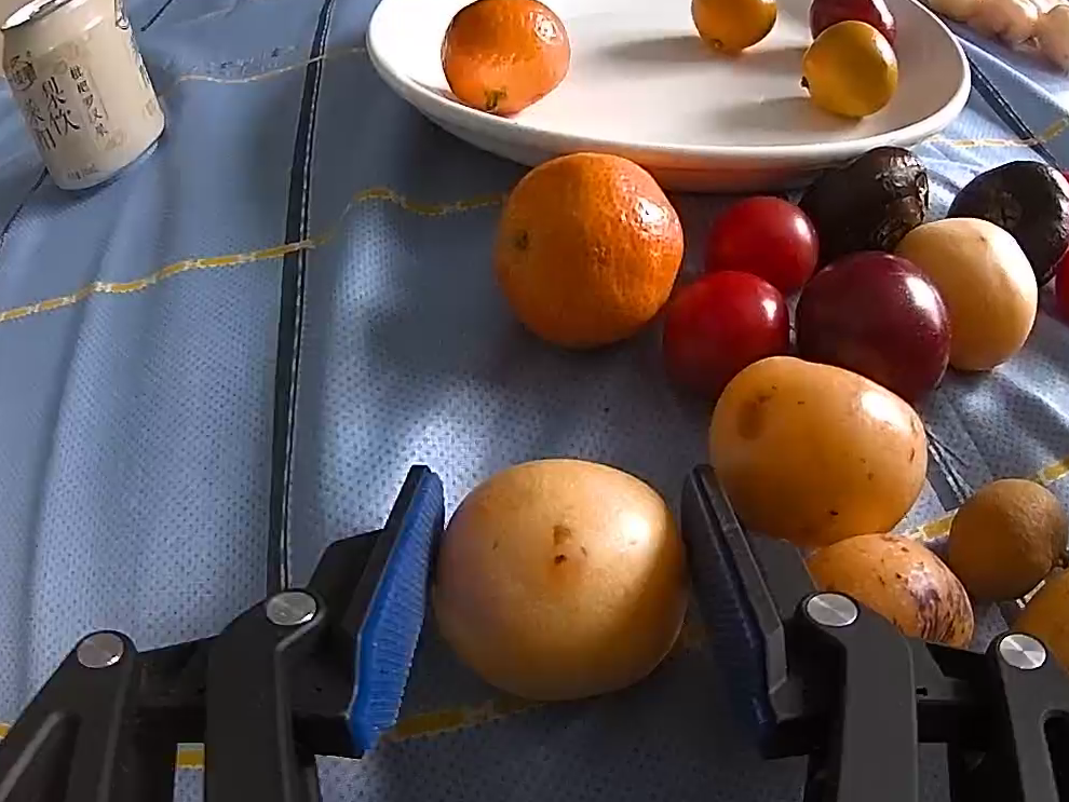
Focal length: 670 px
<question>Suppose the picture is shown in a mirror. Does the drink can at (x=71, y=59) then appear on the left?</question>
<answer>no</answer>
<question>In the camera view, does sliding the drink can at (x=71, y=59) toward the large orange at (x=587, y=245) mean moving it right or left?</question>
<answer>right</answer>
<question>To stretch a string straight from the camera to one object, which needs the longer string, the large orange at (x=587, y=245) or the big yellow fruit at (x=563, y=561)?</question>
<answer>the large orange</answer>
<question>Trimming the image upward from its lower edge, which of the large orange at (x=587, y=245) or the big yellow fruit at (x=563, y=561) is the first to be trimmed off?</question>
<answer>the big yellow fruit</answer>
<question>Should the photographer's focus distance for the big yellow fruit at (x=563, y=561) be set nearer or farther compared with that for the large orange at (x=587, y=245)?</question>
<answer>nearer</answer>
